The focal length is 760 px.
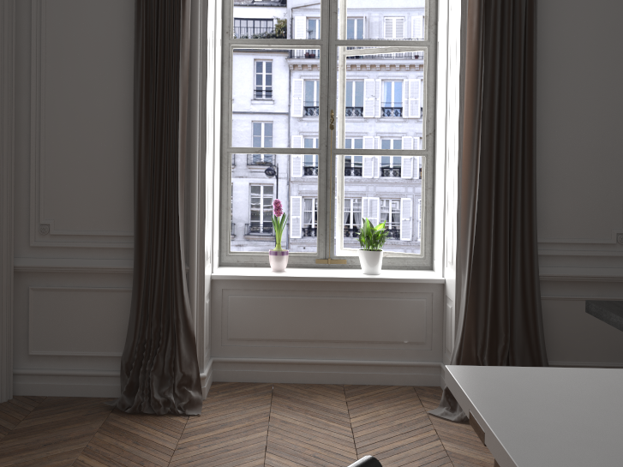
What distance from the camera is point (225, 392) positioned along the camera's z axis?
4678 millimetres

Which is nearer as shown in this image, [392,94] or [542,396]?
[542,396]

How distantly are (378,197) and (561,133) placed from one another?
363 centimetres

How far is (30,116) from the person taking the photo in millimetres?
4383

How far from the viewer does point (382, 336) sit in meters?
4.91

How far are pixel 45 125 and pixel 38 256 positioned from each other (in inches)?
30.8

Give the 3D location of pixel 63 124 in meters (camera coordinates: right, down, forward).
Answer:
(-1.47, -0.64, 4.40)

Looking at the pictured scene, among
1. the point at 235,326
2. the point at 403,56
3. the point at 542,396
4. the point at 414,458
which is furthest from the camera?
the point at 403,56

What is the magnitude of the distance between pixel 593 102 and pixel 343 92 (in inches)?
71.1

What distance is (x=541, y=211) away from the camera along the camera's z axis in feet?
14.8

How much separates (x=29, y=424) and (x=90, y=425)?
1.06ft

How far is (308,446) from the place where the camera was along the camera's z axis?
12.6 feet

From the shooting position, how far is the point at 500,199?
14.3 ft

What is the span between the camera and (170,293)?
4358mm

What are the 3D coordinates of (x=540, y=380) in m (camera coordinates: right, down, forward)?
(0.71, 0.45, 2.42)

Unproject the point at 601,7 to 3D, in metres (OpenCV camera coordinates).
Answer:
(1.69, -1.32, 4.39)

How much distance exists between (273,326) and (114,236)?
117 centimetres

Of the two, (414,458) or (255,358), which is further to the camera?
(255,358)

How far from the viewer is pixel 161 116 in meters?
4.34

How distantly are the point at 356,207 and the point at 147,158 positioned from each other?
3950mm

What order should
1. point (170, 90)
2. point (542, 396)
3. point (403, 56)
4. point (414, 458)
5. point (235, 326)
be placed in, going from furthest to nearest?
point (403, 56)
point (235, 326)
point (170, 90)
point (414, 458)
point (542, 396)

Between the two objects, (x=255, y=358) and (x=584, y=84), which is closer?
(x=584, y=84)

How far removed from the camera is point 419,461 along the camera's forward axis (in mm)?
3712
